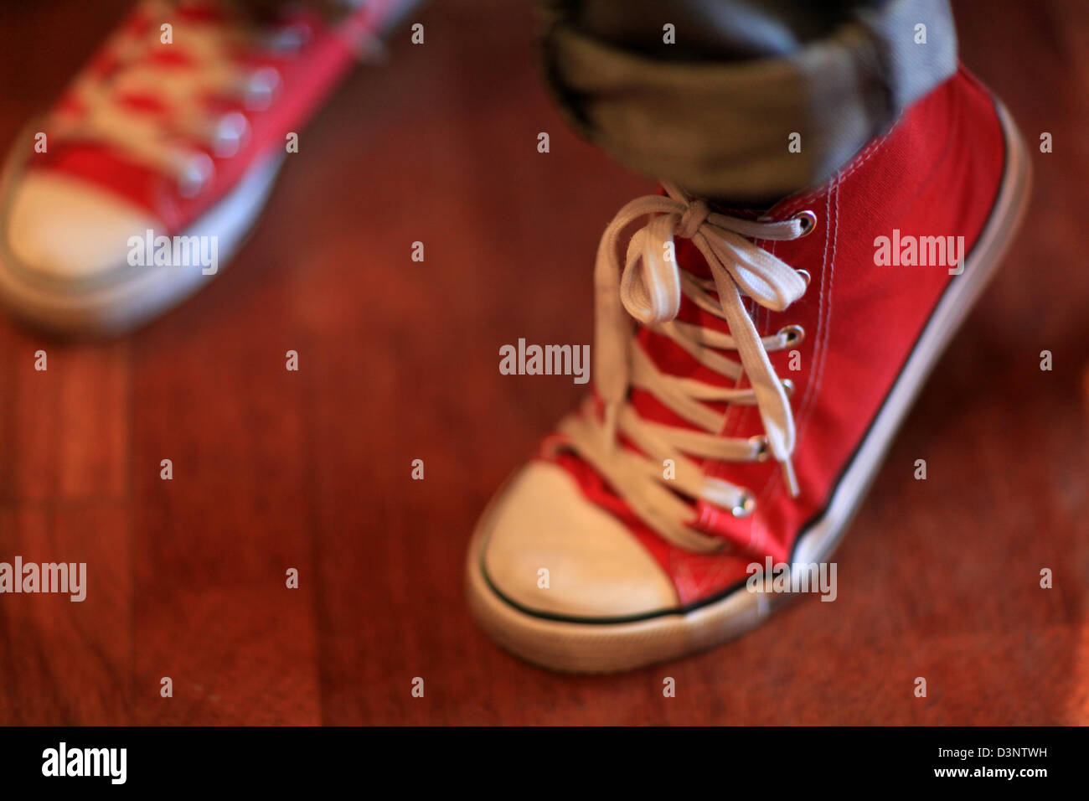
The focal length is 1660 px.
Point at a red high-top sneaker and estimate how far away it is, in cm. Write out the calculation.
Location: (746, 392)
Opposite edges: (519, 654), (994, 100)
Size in the image = √((994 − 519)² + (654 − 100)²) = 730 px
Real size ≈ 25.1 cm
Distance from the camera = focal length × real size / size in the image = 1660 × 25.1 / 730 = 57.1 cm
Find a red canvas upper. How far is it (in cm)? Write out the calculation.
Location: (833, 321)
Opposite edges: (672, 578), (981, 85)
Size in the image = √((981 − 672)² + (578 − 85)²) = 582 px
Real size ≈ 19.6 cm
Distance from the camera = focal length × real size / size in the image = 1660 × 19.6 / 582 = 55.9 cm
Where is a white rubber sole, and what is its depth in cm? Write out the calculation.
Location: (810, 543)
Opposite edges: (558, 669), (1028, 189)
Size in the image = √((1028 − 558)² + (669 − 189)²) = 672 px
Real size ≈ 23.7 cm
Distance from the camera = focal length × real size / size in the image = 1660 × 23.7 / 672 = 58.5 cm
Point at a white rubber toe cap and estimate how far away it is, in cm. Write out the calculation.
Location: (569, 551)
Opposite edges: (497, 508), (671, 608)
Size in the image = √((671 − 497)² + (608 − 508)²) = 201 px
Real size ≈ 7.0 cm
Distance from the camera = focal length × real size / size in the image = 1660 × 7.0 / 201 = 57.8 cm
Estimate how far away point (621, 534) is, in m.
0.580
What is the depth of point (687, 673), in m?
0.587
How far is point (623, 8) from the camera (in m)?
0.445
